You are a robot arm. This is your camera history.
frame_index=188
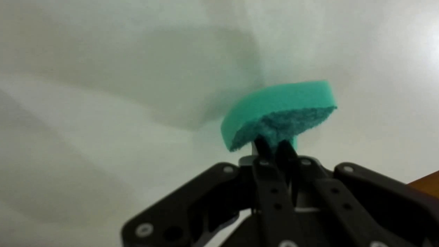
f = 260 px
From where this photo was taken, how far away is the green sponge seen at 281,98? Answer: Close to 0.132 m.
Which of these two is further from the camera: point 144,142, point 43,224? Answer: Looks like point 43,224.
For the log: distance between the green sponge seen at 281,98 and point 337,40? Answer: It's about 0.055 m.
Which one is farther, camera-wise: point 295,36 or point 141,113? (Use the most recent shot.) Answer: Point 141,113 lies farther out.
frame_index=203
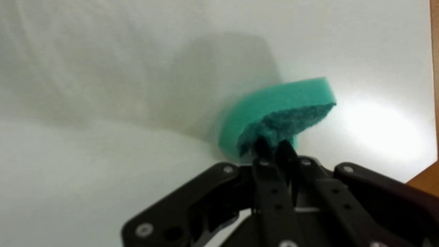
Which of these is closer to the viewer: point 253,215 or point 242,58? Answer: Point 253,215 is nearer.
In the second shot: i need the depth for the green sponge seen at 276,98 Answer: 0.135 m.
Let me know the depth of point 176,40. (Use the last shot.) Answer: Roughly 0.124 m.
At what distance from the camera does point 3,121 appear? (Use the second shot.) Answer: Approximately 0.118 m.
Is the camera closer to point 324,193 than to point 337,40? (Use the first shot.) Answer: Yes
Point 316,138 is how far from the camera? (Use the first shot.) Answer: I'd estimate 0.216 m.
